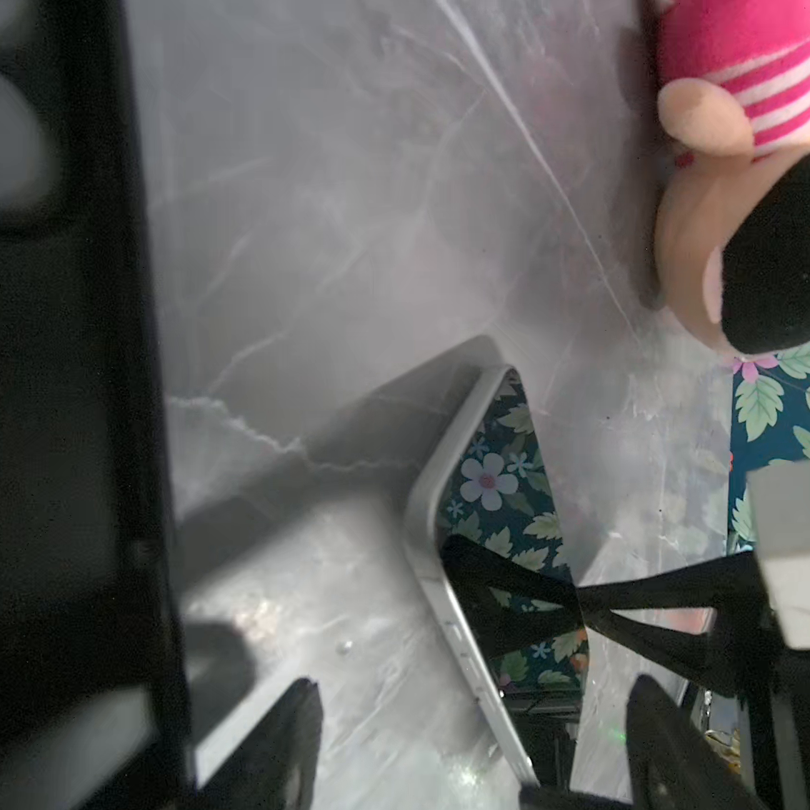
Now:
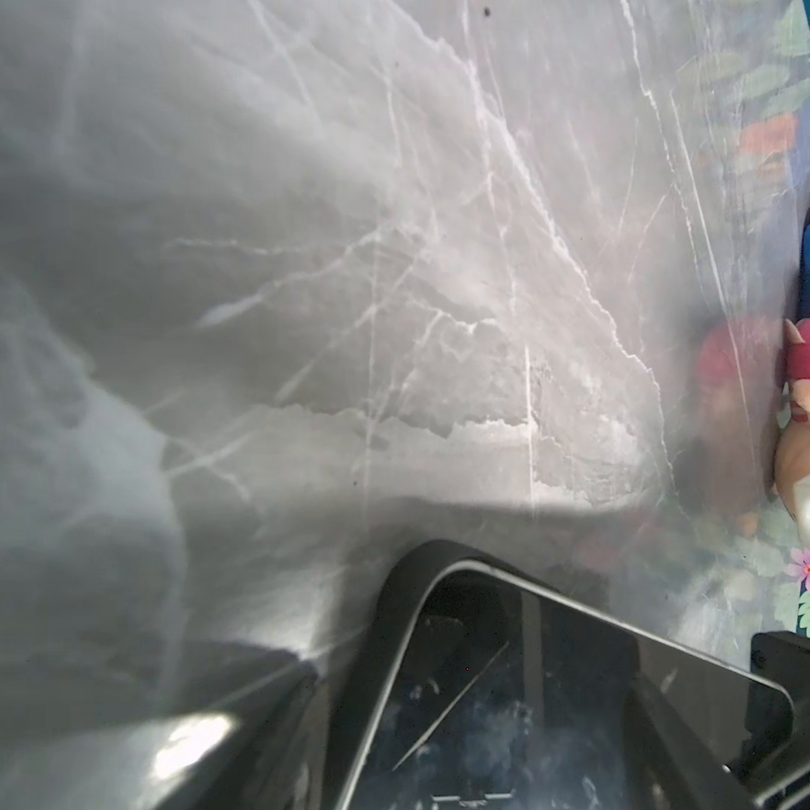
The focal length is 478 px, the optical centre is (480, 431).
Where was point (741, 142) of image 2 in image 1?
out of view
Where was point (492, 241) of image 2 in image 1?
out of view
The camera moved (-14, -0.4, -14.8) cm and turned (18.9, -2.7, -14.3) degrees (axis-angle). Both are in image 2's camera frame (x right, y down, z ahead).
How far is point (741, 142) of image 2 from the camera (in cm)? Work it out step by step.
In image 1: out of view, so can't triangulate
Estimated depth ≈ 27.5 cm
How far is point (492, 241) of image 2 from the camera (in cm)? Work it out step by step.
In image 1: out of view, so can't triangulate
Estimated depth ≈ 12.5 cm
